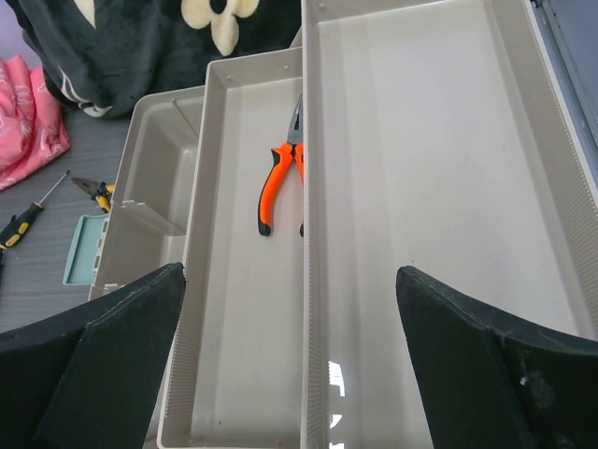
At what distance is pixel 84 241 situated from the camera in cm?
44.0

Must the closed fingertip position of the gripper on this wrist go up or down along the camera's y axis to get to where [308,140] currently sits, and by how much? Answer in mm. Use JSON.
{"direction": "up", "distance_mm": 80}

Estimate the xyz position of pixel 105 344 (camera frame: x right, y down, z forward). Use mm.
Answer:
(-46, 28, 89)

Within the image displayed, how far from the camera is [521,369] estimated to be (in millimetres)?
67

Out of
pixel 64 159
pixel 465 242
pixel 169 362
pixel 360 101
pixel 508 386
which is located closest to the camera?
pixel 508 386

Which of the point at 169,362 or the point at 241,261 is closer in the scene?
the point at 169,362

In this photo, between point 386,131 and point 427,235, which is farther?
point 386,131

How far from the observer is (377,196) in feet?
0.890

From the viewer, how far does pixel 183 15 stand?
1.422 feet

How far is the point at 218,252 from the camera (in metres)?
0.357

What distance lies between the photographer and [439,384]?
106 millimetres

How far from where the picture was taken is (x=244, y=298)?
1.093 feet

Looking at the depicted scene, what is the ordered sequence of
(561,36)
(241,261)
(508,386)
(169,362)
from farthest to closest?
1. (561,36)
2. (241,261)
3. (169,362)
4. (508,386)

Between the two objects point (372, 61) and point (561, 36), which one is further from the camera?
point (561, 36)

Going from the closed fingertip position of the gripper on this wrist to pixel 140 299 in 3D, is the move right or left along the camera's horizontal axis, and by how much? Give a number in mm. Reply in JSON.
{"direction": "left", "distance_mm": 44}

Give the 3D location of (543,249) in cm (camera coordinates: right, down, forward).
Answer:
(15.9, 1.3, 23.2)

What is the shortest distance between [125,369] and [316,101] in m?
0.258

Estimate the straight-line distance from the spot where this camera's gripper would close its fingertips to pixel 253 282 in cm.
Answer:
19.3

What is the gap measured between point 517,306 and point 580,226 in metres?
0.059

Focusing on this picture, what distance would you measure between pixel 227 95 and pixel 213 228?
0.171m

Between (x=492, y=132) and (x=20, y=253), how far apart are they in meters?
0.670

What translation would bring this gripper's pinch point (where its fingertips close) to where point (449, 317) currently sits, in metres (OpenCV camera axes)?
(0.044, 0.006, -0.051)

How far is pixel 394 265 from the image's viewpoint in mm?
249

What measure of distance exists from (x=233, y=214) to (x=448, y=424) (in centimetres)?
29.6

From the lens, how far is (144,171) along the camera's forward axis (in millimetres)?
487

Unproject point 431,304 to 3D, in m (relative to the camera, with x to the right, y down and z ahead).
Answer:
(0.042, 0.023, 0.112)

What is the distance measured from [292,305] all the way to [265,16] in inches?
13.01
